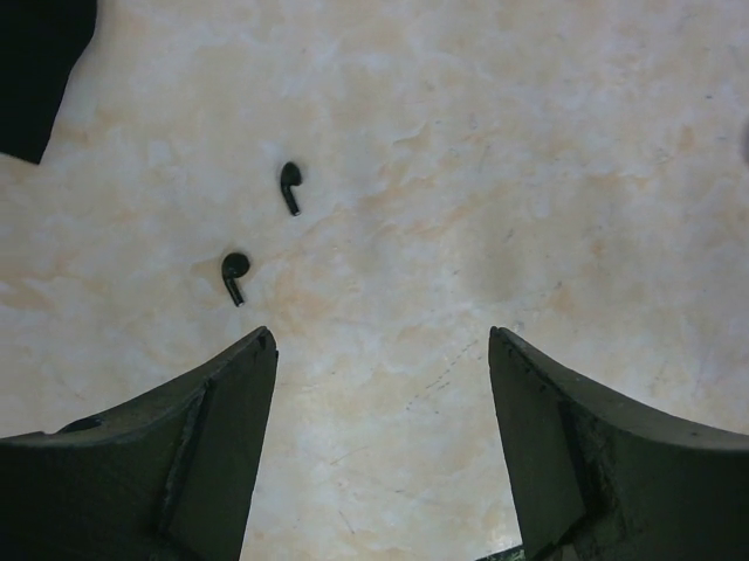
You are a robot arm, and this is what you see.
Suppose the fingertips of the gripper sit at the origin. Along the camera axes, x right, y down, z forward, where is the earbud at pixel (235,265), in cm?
(-8.9, -2.8, 12.8)
